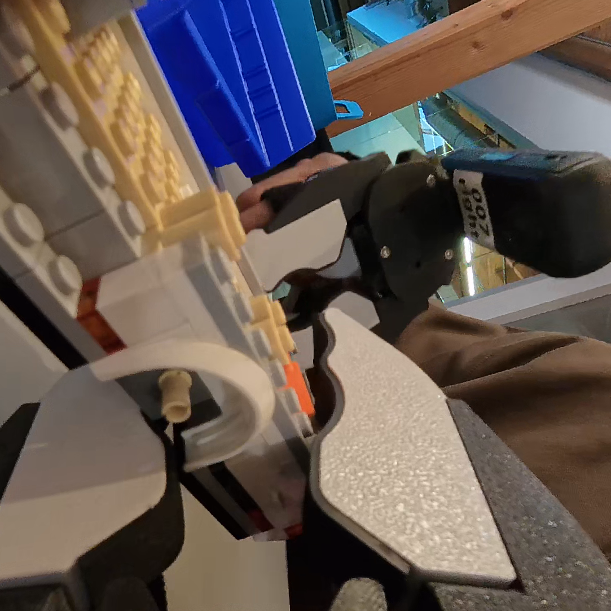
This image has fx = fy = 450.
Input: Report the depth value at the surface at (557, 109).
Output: 392.8 cm
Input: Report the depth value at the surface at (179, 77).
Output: 31.4 cm
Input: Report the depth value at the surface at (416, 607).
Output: 6.2 cm
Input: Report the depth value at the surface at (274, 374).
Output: 7.7 cm
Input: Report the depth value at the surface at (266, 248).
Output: 21.1 cm
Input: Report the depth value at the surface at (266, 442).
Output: 8.3 cm
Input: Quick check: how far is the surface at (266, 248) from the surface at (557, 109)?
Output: 438.6 cm
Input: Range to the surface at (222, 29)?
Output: 48.1 cm
